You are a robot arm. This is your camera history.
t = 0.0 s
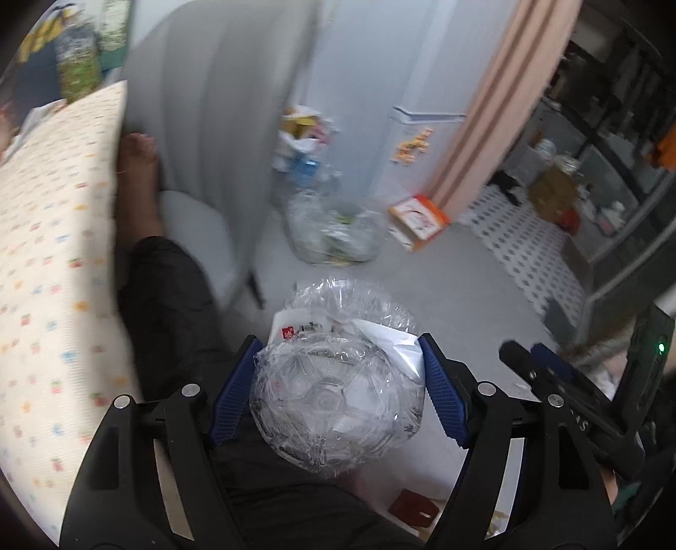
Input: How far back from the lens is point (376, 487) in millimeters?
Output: Approx. 630 millimeters.
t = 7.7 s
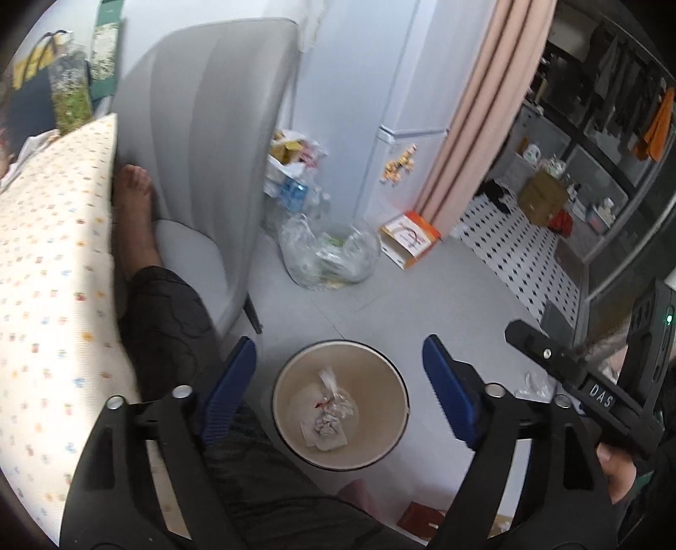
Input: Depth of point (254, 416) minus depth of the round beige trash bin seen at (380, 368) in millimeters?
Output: Approx. -189 millimeters.
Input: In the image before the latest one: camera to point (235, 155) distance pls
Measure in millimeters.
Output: Approx. 354 millimeters.
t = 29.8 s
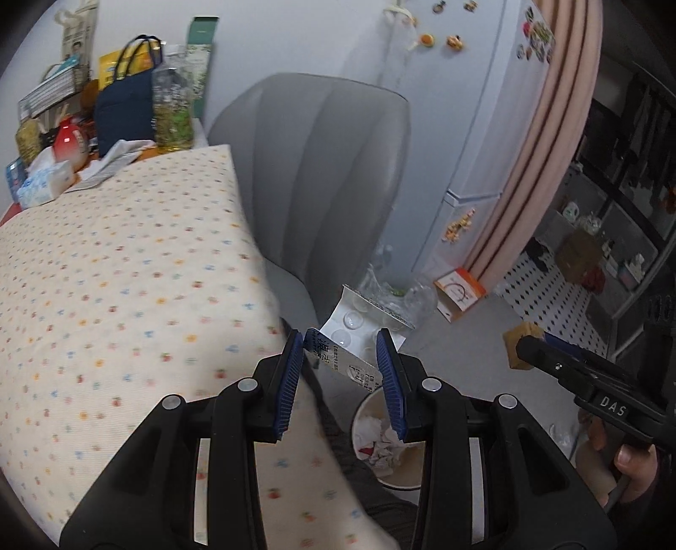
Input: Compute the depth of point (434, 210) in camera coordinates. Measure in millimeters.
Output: Approx. 922 millimeters.
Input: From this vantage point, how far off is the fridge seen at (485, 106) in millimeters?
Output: Approx. 592 millimeters.
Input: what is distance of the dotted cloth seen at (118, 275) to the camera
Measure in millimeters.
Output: Approx. 190 millimeters.
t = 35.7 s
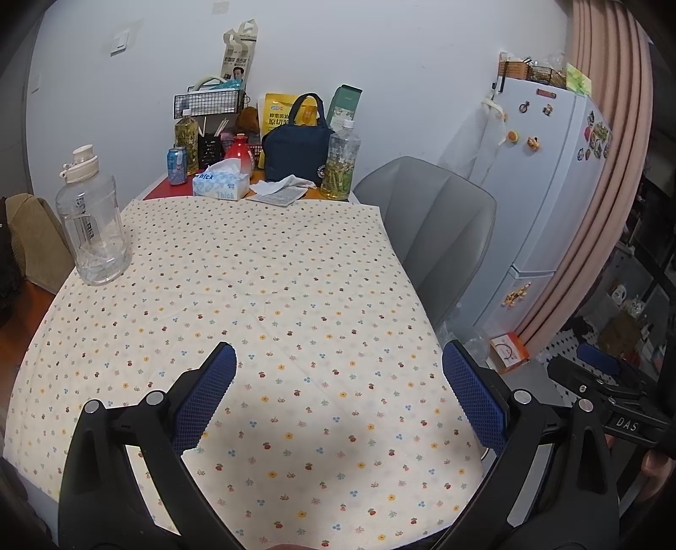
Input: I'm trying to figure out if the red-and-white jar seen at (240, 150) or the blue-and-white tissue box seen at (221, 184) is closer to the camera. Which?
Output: The blue-and-white tissue box.
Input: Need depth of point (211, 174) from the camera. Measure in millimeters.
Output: Approx. 589 millimeters.
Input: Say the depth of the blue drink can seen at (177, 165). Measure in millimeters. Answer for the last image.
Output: Approx. 622 millimeters.
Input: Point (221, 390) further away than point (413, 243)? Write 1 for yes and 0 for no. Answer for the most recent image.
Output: 0
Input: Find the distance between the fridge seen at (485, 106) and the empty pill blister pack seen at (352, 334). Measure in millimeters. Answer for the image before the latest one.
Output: Approx. 846 millimeters.
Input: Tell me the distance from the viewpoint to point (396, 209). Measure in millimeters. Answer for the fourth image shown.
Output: Approx. 806 millimeters.
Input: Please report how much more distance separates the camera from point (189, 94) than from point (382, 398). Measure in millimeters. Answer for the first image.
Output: Approx. 260 millimeters.
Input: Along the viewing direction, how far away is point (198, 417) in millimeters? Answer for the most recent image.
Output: Approx. 71 millimeters.
